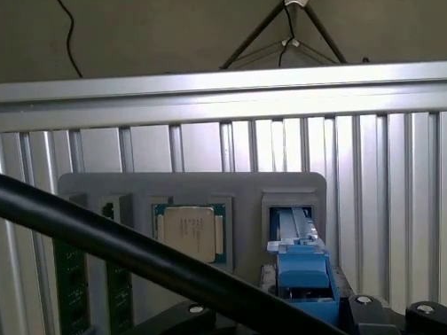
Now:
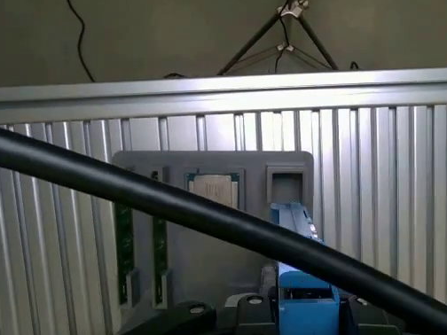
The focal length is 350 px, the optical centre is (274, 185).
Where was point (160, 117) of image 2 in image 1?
[121, 127]
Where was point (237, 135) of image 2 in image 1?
[224, 150]
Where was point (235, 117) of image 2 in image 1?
[222, 126]
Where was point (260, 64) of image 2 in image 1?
[262, 61]
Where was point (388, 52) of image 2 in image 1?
[403, 47]
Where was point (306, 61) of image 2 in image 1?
[313, 57]
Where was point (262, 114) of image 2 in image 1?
[258, 123]
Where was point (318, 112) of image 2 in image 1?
[332, 120]
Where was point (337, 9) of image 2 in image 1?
[347, 0]
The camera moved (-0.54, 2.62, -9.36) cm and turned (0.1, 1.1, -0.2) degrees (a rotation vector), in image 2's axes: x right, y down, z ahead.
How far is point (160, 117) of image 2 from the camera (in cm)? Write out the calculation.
Same point in image 1: (121, 127)
Lens distortion: small
Without the rotation = (121, 127) rotated by (-0.1, -1.1, 0.2) degrees = (113, 127)
Parallax in x = 113 - 160 = -47 px
Pixels from centre = 113 - 274 = -161 px
Depth = (focal length * move right - pixels from centre * move ahead) / parallax = (350 * (-0.54) - (-161) * (-9.36)) / (-47) = (-189 - 1506.96) / (-47) = -1695.96 / (-47) = 36.1 cm
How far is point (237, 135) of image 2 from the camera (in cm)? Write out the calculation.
Same point in image 1: (224, 150)
Lens distortion: small
Without the rotation = (224, 150) rotated by (-0.1, -1.1, 0.2) degrees = (217, 150)
Parallax in x = 217 - 237 = -20 px
Pixels from centre = 217 - 274 = -57 px
Depth = (focal length * move right - pixels from centre * move ahead) / parallax = (350 * (-0.54) - (-57) * (-9.36)) / (-20) = (-189 - 533.52) / (-20) = -722.52 / (-20) = 36.1 cm
